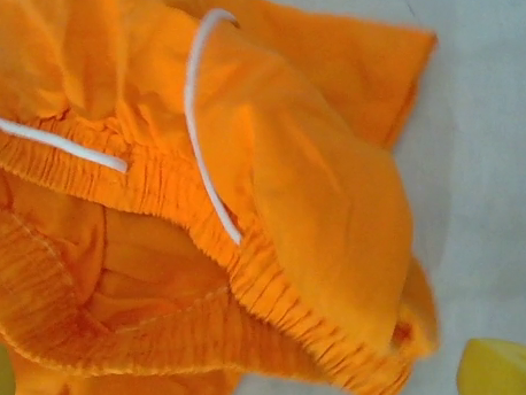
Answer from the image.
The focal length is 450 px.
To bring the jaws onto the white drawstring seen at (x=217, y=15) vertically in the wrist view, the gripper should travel 5.3 cm up.
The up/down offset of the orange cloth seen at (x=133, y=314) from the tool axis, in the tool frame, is 10.0 cm down.
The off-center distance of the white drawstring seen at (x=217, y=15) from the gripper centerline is 0.7 cm left.
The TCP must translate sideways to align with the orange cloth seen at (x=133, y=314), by 5.5 cm left.
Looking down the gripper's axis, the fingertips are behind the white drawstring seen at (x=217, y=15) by 18.2 cm.
